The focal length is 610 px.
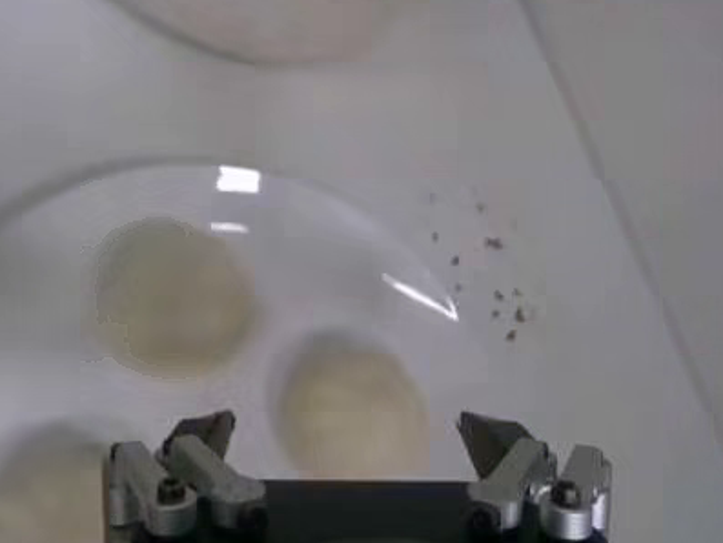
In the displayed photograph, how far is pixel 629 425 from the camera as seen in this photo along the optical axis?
0.431 meters

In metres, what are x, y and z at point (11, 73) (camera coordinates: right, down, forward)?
(-0.203, -0.115, 0.338)

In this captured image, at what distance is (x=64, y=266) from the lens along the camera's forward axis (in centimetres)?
29.3

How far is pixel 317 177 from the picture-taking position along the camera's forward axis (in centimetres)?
40.2

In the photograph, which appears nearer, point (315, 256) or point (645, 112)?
point (315, 256)

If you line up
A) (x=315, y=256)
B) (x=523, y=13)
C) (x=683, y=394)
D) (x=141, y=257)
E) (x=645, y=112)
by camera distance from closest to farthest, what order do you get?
(x=141, y=257)
(x=315, y=256)
(x=683, y=394)
(x=645, y=112)
(x=523, y=13)

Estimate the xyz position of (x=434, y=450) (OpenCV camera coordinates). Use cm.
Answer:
(4.2, 10.5, 35.3)

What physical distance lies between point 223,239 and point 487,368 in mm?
189

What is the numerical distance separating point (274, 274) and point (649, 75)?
362mm

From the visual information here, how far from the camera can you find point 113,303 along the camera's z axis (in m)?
0.303

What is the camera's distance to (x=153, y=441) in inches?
11.35

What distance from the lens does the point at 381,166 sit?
43.1 centimetres

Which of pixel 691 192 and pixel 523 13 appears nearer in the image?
pixel 691 192

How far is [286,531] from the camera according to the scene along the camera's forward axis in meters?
0.142

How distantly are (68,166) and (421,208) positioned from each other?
0.756ft

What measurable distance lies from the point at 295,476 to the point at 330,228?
14.6 cm

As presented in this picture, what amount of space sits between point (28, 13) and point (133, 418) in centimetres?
25.8

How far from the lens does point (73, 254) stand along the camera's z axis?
0.974 feet

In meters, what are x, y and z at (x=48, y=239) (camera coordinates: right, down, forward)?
(-0.157, -0.016, 0.291)

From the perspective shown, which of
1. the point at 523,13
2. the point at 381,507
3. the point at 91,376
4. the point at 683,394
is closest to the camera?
the point at 381,507

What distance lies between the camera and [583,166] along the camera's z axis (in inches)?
20.80

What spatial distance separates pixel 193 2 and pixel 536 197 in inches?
11.34

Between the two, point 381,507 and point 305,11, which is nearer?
point 381,507
